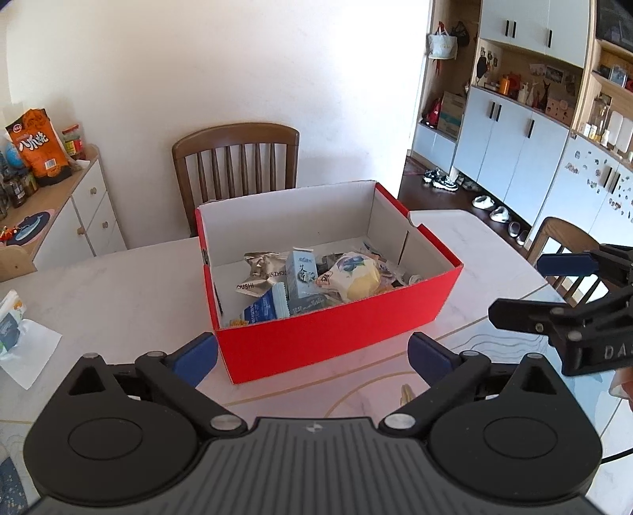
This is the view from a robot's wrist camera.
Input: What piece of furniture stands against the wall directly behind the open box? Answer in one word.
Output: Chair
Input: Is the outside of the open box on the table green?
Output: No, the outside of the open box is red.
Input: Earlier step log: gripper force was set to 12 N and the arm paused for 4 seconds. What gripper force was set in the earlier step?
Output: 12 N
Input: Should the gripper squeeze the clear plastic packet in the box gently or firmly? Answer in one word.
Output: Gently
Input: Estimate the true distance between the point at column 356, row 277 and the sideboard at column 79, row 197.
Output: 82.9 cm
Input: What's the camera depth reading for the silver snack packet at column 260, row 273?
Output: 39.2 cm
